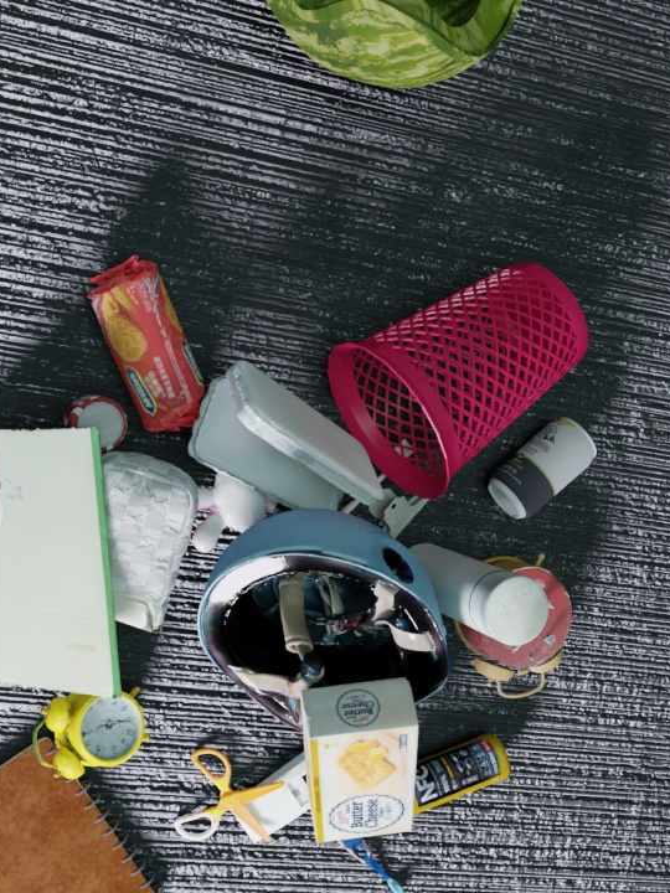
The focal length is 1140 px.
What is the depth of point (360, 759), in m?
1.103
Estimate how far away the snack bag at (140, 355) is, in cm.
113.2
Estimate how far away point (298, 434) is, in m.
1.105
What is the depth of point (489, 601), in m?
1.121
